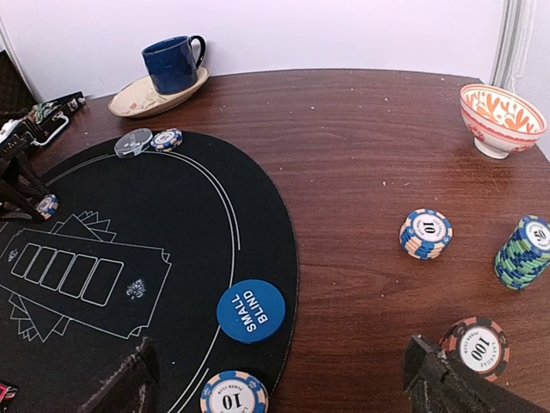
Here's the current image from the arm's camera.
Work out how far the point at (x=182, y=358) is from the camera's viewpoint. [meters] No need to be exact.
0.17 m
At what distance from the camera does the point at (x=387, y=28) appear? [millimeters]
427 mm
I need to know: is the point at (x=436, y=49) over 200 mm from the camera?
yes
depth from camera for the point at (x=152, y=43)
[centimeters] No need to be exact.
50 cm
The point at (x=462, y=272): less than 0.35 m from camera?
yes
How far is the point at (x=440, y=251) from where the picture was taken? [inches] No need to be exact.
8 in
